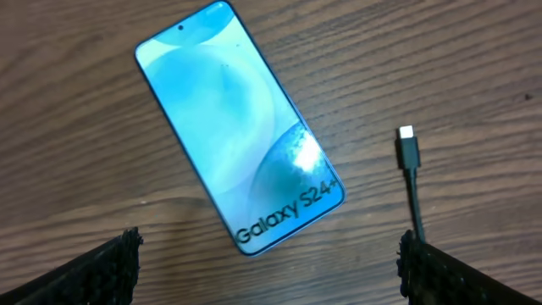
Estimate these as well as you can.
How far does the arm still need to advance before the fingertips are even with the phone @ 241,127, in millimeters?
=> 94
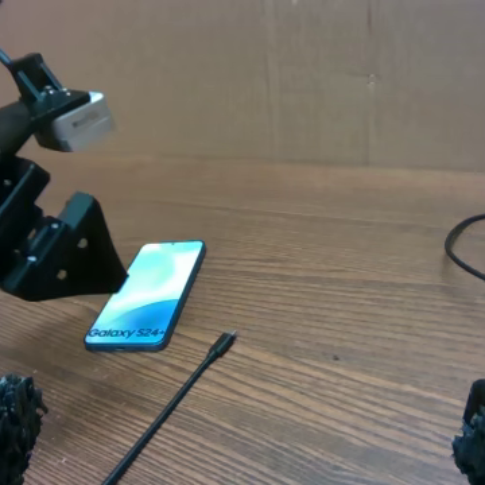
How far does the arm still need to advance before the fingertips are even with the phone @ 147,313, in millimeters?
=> 255
